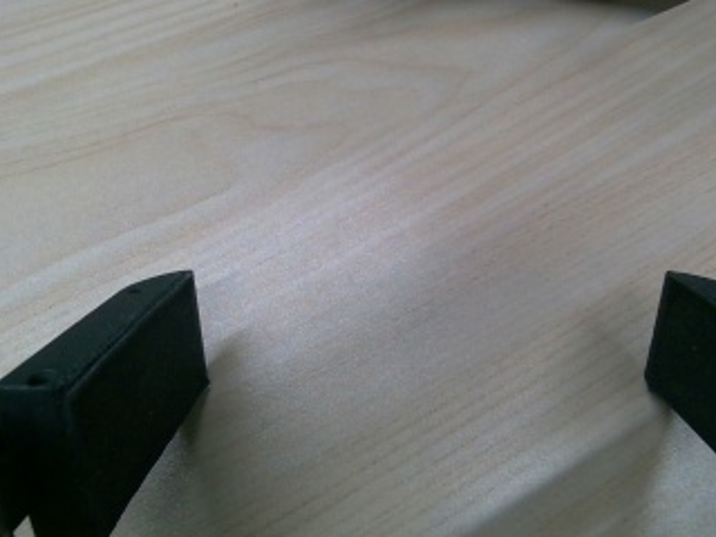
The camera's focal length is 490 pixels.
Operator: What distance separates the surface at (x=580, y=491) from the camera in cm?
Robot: around 10.7 cm
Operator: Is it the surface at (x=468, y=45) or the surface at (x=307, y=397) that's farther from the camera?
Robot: the surface at (x=468, y=45)
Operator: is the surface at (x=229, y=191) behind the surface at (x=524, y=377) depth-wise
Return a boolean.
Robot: true
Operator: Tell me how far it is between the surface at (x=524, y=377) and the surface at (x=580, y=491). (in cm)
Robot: around 2.8 cm
